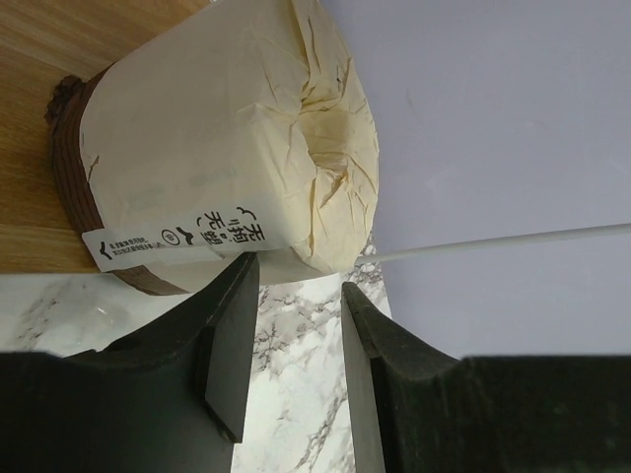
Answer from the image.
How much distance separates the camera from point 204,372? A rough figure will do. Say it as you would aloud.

Seven centimetres

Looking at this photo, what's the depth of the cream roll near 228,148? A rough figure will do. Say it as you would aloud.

Twelve centimetres

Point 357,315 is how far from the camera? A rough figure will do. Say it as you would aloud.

Ten centimetres

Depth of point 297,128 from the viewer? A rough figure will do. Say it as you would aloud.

Thirteen centimetres

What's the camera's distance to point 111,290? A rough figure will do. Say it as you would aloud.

Twenty centimetres

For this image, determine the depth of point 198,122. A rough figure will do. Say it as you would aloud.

Twelve centimetres

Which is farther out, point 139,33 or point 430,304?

Point 430,304

